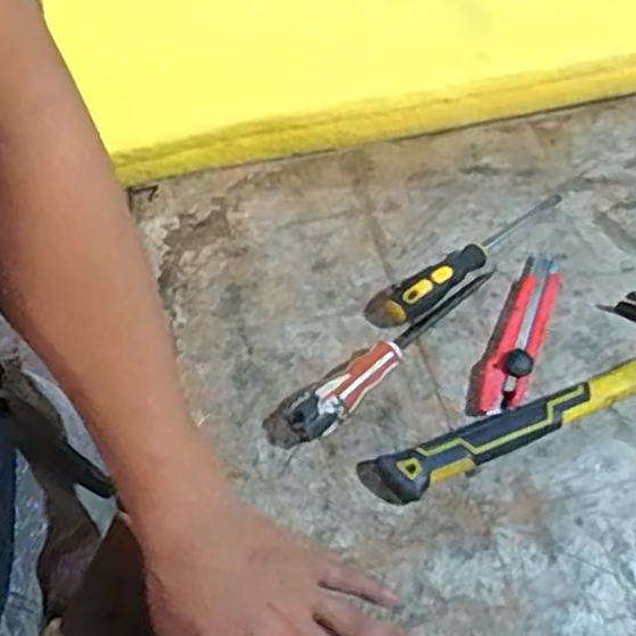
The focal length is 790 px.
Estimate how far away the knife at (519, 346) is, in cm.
60.7
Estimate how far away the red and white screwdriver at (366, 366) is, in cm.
58.8
